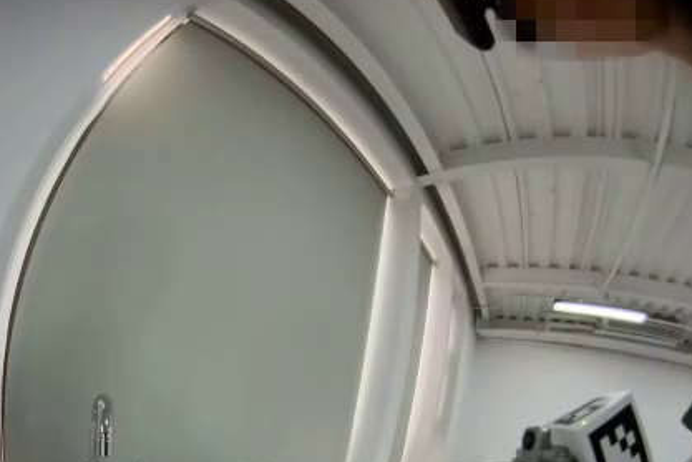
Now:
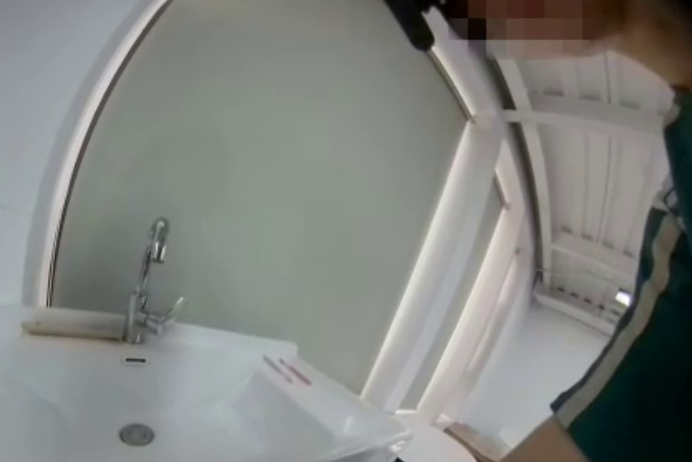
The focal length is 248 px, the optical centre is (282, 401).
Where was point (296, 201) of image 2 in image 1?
[243, 319]
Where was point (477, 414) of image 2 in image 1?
[457, 454]
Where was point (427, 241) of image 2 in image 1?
[372, 319]
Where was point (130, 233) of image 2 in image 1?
[76, 384]
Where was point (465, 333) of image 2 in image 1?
[426, 387]
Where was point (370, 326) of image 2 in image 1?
[337, 414]
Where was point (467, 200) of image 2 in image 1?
[401, 270]
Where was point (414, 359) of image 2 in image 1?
[386, 434]
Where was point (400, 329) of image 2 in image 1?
[366, 408]
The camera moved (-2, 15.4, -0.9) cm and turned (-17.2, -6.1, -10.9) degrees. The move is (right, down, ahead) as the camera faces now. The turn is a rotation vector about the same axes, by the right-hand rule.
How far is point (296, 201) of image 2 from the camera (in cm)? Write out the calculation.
Match in image 1: (243, 319)
Lens distortion: too large to triangulate
Estimated depth ~ 70.2 cm
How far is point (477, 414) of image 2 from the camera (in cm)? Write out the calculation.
Match in image 1: (457, 454)
Lens distortion: too large to triangulate
Estimated depth ~ 295.3 cm
